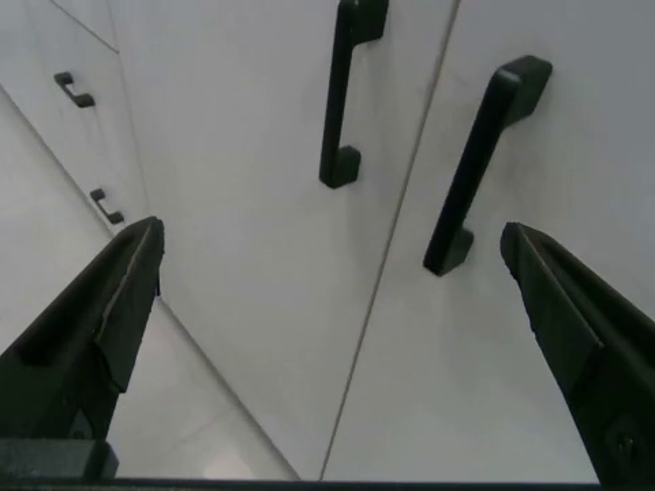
Tell me the distance from the viewpoint to point column 622, row 25.
0.151 m

In the actual world, point column 500, row 194 is how far from point column 392, row 171?
0.064 m

Which has the larger depth value, point column 180, row 295 or point column 500, row 194?
Point column 180, row 295

Camera-to-point column 527, row 401 range?
0.244 m

Does point column 63, row 453 sit beyond the 0.034 m mark from the camera? Reply YES or NO.
YES

Along the viewing direction, how far away is point column 392, row 171?
0.251 m

